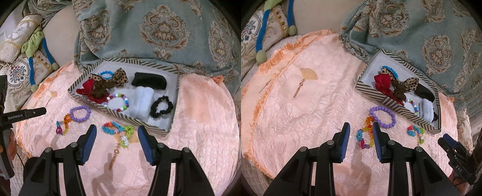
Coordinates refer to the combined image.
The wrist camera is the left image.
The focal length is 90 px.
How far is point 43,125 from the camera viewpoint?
0.240 metres

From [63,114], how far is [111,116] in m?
0.161

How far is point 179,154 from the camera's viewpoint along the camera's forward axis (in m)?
0.061

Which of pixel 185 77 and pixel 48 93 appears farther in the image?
pixel 48 93

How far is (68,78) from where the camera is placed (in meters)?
0.411

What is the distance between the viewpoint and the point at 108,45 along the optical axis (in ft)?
1.198

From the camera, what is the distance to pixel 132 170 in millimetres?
139

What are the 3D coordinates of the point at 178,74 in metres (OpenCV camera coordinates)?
(0.200, -0.094, 0.239)

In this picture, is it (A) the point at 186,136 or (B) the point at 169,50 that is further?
(B) the point at 169,50

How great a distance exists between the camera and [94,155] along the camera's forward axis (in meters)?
0.170

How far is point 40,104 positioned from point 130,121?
0.428 metres

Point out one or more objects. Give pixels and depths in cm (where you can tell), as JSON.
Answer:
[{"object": "bedspread", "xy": [203, 121]}, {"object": "small bead ring", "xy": [105, 74]}, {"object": "draped blanket", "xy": [150, 30], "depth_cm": 26.1}]

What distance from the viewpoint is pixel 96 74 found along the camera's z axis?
303 mm

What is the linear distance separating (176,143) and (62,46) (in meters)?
0.816

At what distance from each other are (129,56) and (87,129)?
12.50 inches

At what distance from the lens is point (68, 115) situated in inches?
9.73

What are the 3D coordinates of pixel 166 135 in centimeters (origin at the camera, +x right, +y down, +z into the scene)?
(11.0, 7.1, 17.0)

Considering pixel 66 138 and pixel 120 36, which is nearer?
pixel 66 138
